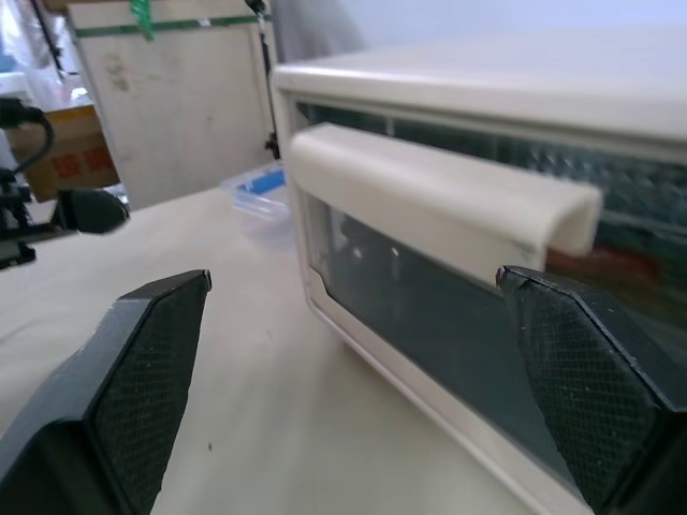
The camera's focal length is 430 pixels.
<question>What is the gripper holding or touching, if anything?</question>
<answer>Nothing that can be seen</answer>
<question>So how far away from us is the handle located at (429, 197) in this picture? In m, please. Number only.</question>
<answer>0.144</answer>
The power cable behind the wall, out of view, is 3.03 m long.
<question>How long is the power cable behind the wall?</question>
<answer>3.03 m</answer>
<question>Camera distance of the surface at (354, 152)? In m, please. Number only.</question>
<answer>0.177</answer>
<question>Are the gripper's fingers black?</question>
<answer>Yes, they are black</answer>
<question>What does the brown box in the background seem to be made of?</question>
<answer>Cardboard</answer>
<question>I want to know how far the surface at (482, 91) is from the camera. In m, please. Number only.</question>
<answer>0.149</answer>
